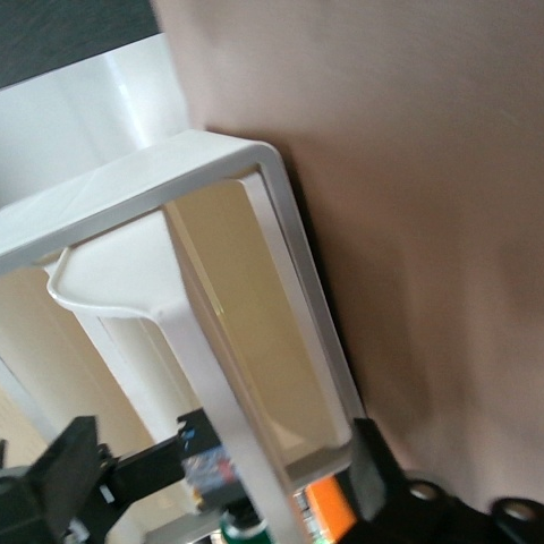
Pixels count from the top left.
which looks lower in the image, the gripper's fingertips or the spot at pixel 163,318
The gripper's fingertips.
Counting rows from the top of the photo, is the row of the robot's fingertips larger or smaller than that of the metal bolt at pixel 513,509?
Smaller.
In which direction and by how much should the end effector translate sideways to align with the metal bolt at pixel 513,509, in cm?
Right: 6.8 centimetres.
